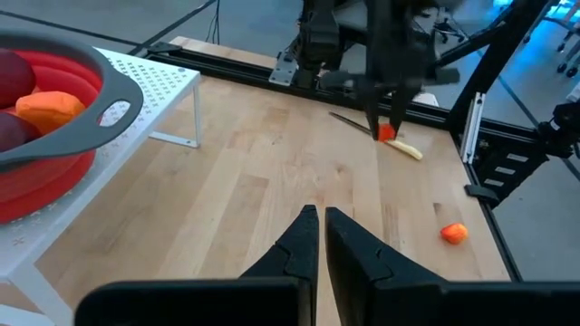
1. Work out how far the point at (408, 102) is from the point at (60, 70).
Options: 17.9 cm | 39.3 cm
39.3 cm
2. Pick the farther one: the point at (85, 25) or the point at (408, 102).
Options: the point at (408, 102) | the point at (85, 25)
the point at (85, 25)
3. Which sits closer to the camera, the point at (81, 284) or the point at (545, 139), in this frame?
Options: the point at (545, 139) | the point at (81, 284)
the point at (81, 284)
